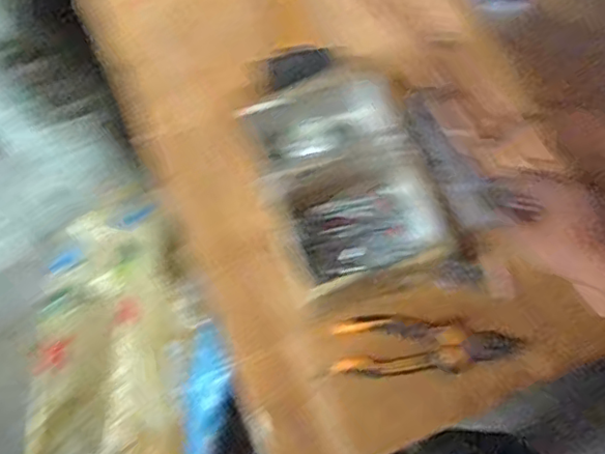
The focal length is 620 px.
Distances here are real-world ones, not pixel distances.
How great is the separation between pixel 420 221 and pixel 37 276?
116.2 centimetres

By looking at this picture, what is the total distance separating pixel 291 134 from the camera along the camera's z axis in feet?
2.239

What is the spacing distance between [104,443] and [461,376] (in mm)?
1020

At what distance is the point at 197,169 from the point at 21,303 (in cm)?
101.6

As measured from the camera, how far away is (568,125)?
2.314ft

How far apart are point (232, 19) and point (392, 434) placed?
0.512 m

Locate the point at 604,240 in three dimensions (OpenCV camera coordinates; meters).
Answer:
(0.250, 0.012, 0.517)

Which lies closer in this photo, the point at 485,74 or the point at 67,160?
the point at 485,74

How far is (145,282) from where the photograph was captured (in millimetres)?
1391

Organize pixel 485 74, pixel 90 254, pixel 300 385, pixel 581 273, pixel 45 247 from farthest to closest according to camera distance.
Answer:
1. pixel 45 247
2. pixel 90 254
3. pixel 485 74
4. pixel 300 385
5. pixel 581 273

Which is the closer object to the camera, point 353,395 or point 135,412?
point 353,395

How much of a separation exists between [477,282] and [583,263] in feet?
0.504

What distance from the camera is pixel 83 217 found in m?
1.489

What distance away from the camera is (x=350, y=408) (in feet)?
2.048

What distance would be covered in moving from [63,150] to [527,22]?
3.565ft

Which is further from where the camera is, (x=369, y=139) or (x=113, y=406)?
(x=113, y=406)

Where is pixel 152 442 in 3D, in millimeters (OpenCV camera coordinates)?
(-334, 480, 1394)

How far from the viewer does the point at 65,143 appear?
1.423m

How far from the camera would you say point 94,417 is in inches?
54.39

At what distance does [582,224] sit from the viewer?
0.521 meters

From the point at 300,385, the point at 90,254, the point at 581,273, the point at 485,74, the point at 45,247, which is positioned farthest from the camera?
the point at 45,247

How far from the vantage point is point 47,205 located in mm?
1485

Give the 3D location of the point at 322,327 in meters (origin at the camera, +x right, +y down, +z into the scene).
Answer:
(0.021, 0.102, 0.639)
